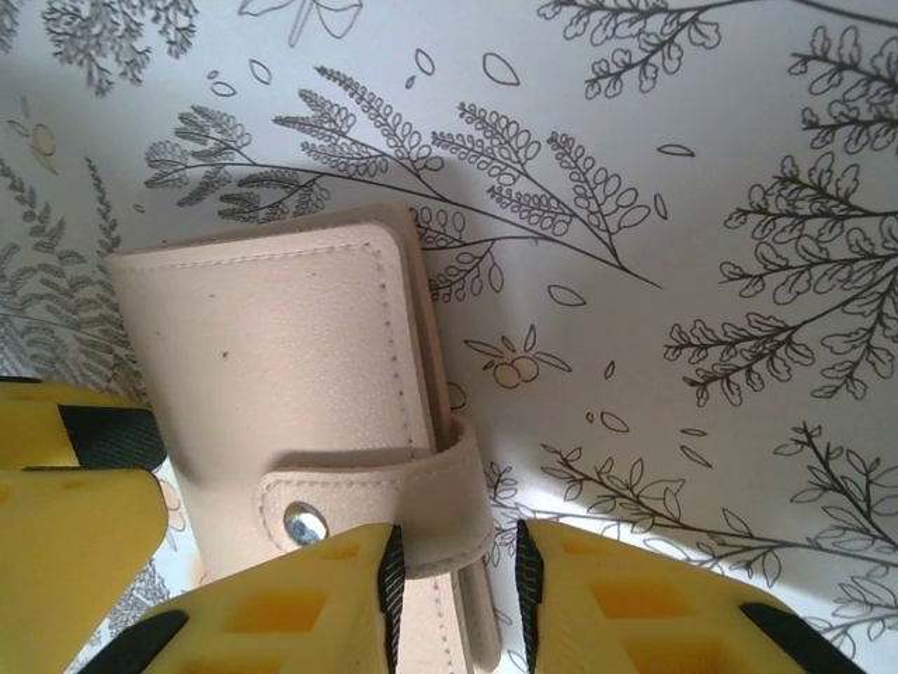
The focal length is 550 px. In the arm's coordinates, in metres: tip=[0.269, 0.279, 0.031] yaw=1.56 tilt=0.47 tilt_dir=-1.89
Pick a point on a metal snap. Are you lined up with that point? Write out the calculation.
Metal snap: pixel (303, 523)
Where the gripper would land: (461, 542)
Offset right in the image: about -0.029 m
Offset up in the image: about 0.000 m
Image right, in the arm's axes = (cos(yaw), sin(yaw)) = (cos(1.56), sin(1.56)) = (0.011, 1.000)
Image up, in the arm's axes = (-sin(yaw), cos(yaw)) = (-1.000, 0.011)
Move = offset right * image right + offset up * image up = -0.029 * (0.011, 1.000) + 0.000 * (-1.000, 0.011) = (0.000, -0.029) m
Target = tip + move = (0.269, 0.279) + (0.000, -0.029) = (0.269, 0.250) m
Length of the move = sqrt(0.000^2 + (-0.029)^2) = 0.029 m
Lined up (within 0.02 m)? 0.029 >= 0.02, so no
